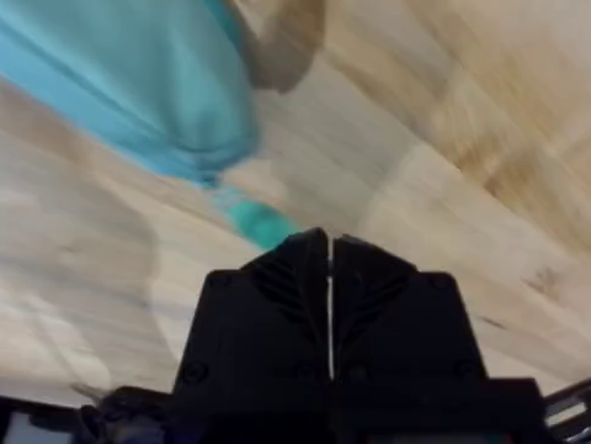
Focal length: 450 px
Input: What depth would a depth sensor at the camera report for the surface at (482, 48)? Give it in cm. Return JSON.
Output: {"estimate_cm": 23.2}
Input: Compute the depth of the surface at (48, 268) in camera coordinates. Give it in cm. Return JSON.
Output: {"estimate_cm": 33.0}
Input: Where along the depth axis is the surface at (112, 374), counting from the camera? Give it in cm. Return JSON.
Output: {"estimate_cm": 44.9}
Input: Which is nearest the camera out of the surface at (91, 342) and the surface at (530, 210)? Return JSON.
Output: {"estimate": "surface at (530, 210)"}
